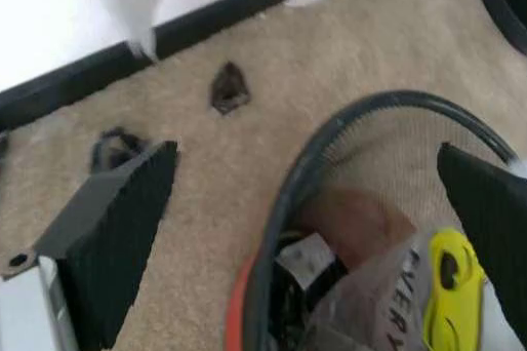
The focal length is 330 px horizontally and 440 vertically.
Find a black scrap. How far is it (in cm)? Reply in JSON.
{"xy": [231, 93], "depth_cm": 46.9}
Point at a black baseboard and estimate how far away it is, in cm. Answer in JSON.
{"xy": [24, 104], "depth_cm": 35.6}
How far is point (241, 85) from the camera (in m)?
0.48
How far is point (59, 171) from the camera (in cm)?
37.6
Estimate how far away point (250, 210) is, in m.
0.44
